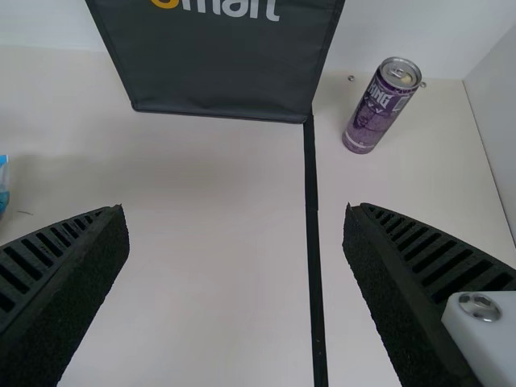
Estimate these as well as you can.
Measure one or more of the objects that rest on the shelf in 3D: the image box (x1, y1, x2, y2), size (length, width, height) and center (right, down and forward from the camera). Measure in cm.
1. purple soda can: [343, 57, 422, 154]; [6.9, 5.5, 14.2]; [17.7, -12.0, 47.0] cm

